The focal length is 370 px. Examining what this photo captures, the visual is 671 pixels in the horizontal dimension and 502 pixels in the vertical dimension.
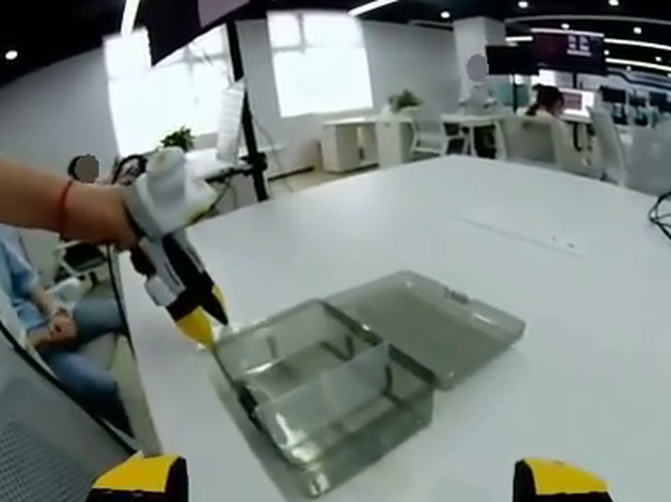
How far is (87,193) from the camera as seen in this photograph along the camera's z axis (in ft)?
1.012

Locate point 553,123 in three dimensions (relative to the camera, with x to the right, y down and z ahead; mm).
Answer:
(1155, -731, 1651)

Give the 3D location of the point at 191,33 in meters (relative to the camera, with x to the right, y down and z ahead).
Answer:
(-0.425, -0.659, 0.894)

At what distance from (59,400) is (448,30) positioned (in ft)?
25.373

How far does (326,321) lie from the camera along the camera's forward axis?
1.148 feet

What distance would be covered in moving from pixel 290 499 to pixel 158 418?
15.8cm

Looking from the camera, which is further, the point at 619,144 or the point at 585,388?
the point at 619,144

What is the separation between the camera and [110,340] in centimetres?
109.5

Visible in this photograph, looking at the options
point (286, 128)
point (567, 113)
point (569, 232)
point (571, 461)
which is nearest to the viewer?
point (571, 461)

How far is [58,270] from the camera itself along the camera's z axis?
1957 mm

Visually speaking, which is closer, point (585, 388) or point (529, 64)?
point (585, 388)

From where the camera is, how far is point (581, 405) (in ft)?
0.743

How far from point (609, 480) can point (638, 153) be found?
106.0 cm

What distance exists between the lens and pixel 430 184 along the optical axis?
92.8 cm

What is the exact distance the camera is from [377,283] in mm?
395

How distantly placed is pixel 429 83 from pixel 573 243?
258.41 inches

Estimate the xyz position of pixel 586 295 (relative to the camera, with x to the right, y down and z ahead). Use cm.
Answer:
(30.5, 4.4, 37.0)

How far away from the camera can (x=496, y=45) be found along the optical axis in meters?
3.175

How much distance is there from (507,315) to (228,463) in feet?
0.888

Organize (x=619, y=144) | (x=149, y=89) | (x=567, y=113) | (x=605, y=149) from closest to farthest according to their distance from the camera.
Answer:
1. (x=619, y=144)
2. (x=605, y=149)
3. (x=567, y=113)
4. (x=149, y=89)

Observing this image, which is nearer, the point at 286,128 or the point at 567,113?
the point at 567,113

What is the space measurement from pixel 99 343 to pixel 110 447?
43.14 inches

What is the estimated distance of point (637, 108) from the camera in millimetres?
4329
